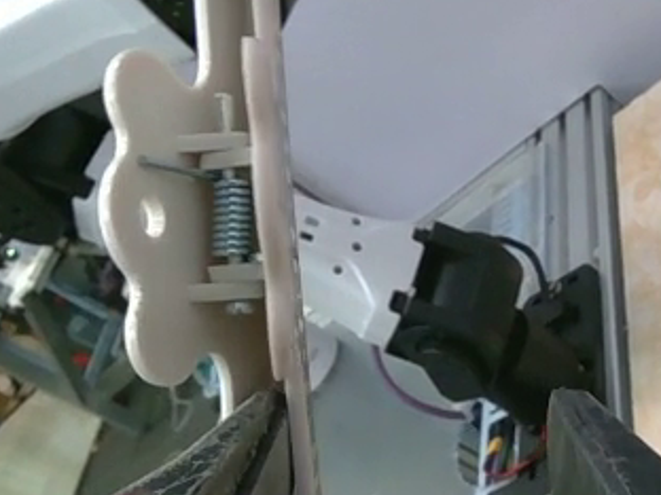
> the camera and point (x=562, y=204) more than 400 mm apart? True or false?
True.
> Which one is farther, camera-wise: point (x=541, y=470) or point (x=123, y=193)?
Point (x=541, y=470).
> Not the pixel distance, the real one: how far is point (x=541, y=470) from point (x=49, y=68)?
373 mm.
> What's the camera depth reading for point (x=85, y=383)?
3932 mm.
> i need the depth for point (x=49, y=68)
465 mm.
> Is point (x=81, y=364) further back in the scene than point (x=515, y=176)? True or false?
True.
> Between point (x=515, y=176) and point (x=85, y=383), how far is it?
3369 mm.
